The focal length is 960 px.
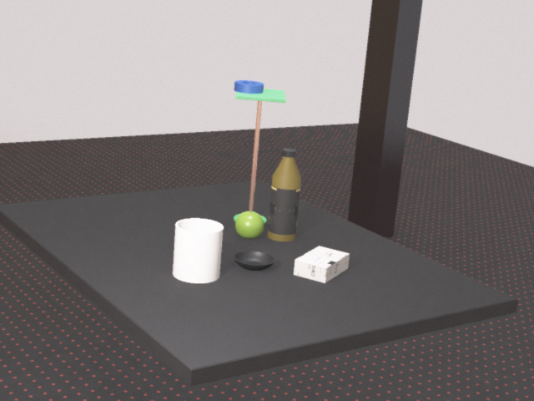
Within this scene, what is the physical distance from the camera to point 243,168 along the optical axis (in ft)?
20.67

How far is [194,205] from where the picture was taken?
2288 millimetres

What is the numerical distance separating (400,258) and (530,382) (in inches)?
68.78

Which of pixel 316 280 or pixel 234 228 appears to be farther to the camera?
pixel 234 228

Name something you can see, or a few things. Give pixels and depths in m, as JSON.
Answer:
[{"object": "bottle", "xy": [284, 199], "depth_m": 2.057}, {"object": "box", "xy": [321, 264], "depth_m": 1.863}]

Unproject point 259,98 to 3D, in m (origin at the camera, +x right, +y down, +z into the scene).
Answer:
(-0.015, -0.219, 2.069)

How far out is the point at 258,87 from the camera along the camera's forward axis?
82.73 inches

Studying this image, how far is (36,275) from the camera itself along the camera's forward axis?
13.659 feet

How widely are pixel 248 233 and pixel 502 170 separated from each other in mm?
5146

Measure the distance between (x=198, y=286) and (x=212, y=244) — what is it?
0.08m

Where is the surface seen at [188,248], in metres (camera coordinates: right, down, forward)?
(-0.147, 0.090, 1.786)

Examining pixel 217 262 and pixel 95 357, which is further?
pixel 95 357

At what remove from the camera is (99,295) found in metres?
1.72

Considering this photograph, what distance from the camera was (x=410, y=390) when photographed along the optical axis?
11.152 ft

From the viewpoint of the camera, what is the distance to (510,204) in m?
5.99

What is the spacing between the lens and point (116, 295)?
1711 mm

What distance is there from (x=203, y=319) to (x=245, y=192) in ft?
2.74
